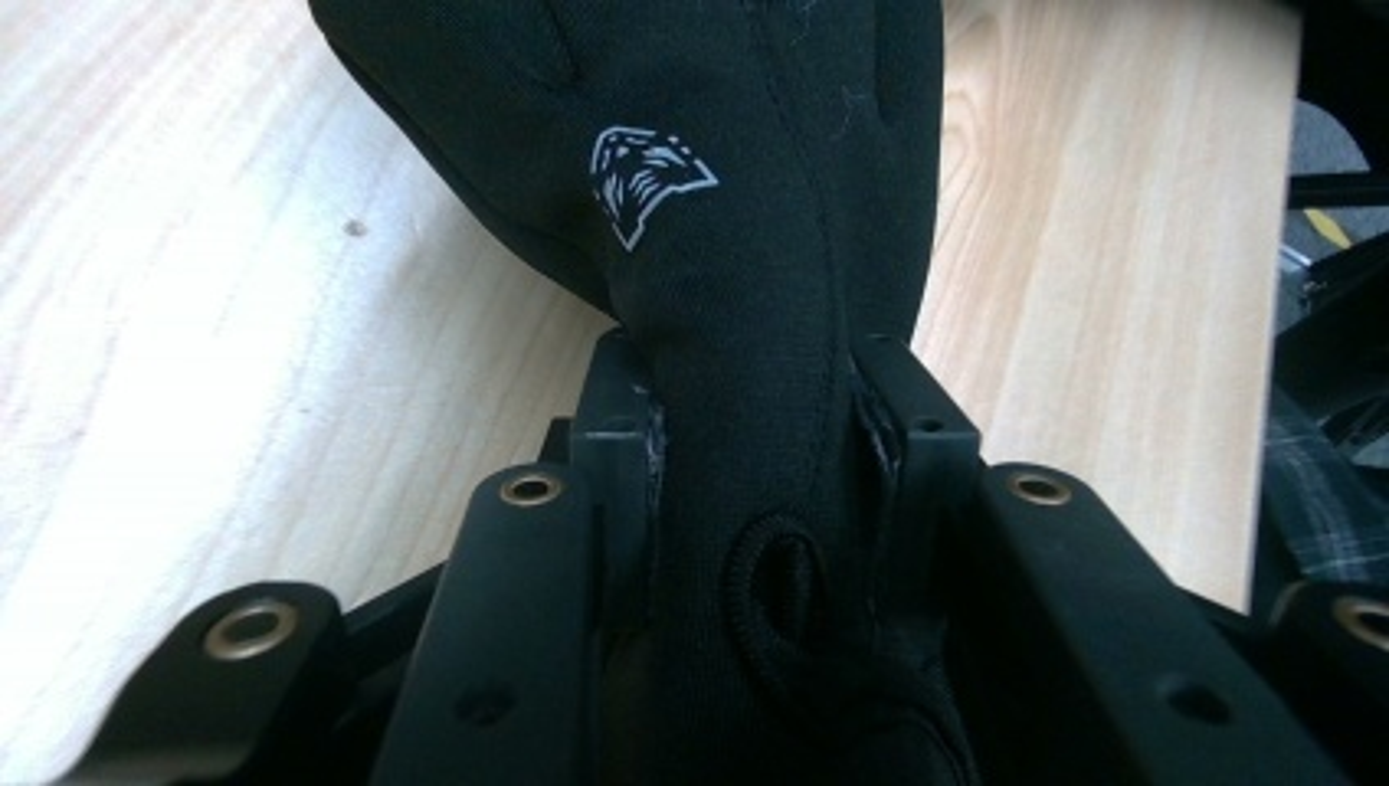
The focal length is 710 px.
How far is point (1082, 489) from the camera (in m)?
0.076
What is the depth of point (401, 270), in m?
0.152
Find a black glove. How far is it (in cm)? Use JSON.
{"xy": [686, 142], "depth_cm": 9.4}
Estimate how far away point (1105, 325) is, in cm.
19.9
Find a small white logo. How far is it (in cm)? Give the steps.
Position in the image: (643, 168)
Edges: (599, 204), (680, 142)
Apparent size = √((680 − 599)² + (204 − 142)²) = 102 px
Real size ≈ 1.4 cm
Distance from the camera = focal length × real size ÷ apparent size = 710 × 1.4 ÷ 102 = 9.7 cm
